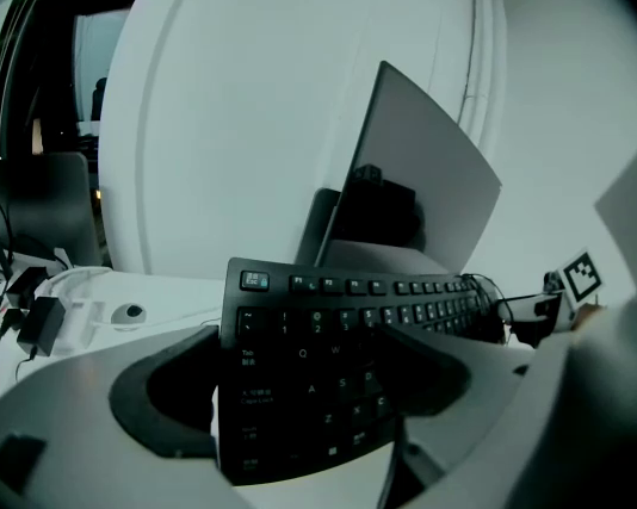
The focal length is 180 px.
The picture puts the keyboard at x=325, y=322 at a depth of 11.1 cm.
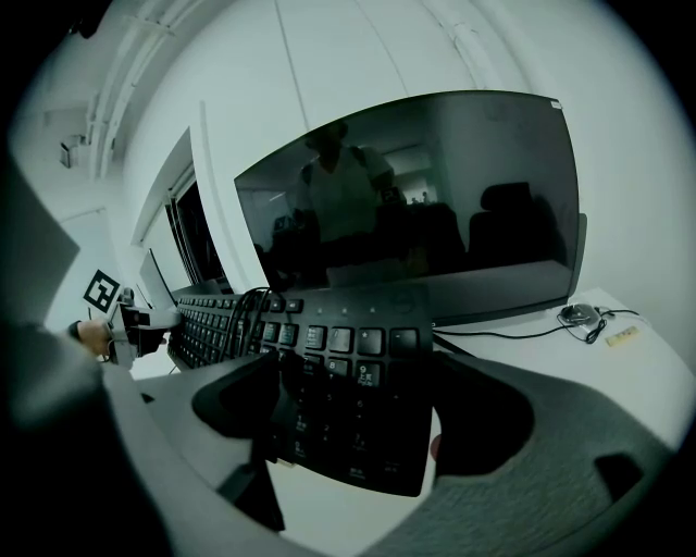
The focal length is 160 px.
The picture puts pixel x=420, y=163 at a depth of 18.6 cm.
